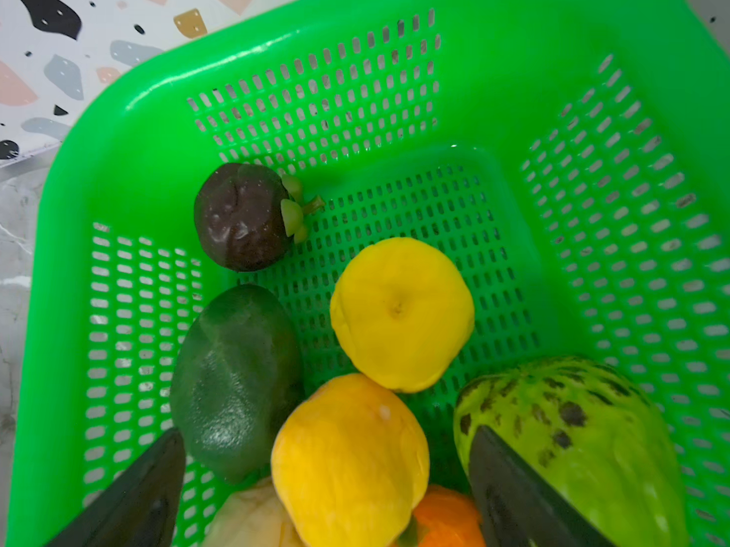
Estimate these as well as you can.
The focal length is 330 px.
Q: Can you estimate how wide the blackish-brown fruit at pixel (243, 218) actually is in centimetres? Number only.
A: 4.8
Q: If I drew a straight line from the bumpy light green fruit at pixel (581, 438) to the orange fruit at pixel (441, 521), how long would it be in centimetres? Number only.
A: 6.3
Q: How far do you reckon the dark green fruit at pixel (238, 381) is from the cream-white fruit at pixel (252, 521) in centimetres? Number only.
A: 5.3
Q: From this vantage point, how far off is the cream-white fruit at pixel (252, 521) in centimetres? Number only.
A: 13.8
